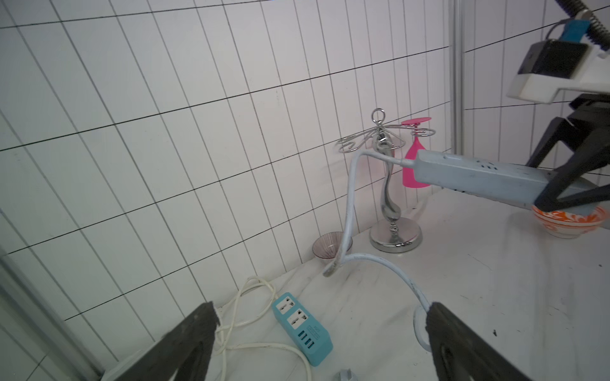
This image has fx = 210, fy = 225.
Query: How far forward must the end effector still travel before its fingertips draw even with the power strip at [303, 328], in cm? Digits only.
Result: 18.6
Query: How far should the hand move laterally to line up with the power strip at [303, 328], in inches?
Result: left: 0.9
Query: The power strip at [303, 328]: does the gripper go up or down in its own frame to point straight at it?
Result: down
